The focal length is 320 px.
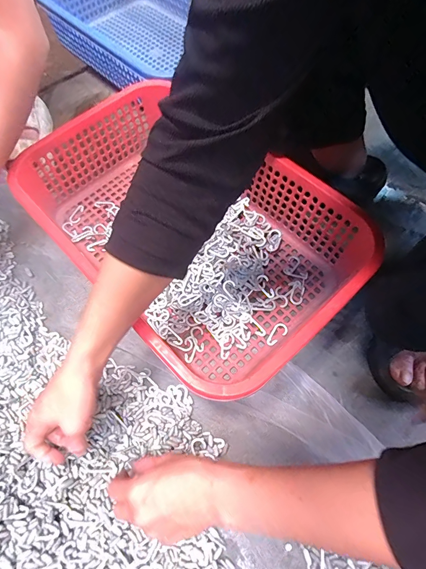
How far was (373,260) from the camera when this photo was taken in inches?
15.07

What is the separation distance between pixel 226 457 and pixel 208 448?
0.024 meters

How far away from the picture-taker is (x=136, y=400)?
1.290 feet

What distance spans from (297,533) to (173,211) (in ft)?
0.823

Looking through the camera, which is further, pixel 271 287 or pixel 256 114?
pixel 271 287

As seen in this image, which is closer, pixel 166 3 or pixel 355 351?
pixel 355 351

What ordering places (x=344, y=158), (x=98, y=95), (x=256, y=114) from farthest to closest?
(x=98, y=95), (x=344, y=158), (x=256, y=114)

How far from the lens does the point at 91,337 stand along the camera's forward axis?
28.4cm

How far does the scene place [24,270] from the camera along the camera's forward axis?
49.2cm

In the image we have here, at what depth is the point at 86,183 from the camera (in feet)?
1.834

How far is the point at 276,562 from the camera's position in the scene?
0.321 meters

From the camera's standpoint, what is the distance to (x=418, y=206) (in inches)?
21.80

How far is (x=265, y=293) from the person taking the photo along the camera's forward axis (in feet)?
1.540

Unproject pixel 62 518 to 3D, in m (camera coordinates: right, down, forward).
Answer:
(-0.155, 0.241, 0.302)

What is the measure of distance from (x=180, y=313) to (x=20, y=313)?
0.228m

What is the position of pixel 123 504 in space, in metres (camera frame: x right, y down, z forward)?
(-0.081, 0.200, 0.270)

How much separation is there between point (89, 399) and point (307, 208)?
0.371m

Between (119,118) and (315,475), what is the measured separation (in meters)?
0.558

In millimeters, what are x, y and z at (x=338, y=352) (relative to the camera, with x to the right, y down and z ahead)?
(167, 94, 437)

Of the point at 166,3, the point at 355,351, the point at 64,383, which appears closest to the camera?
the point at 64,383

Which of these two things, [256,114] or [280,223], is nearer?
[256,114]

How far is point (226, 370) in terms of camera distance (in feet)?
1.385

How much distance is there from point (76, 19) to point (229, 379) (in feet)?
2.858
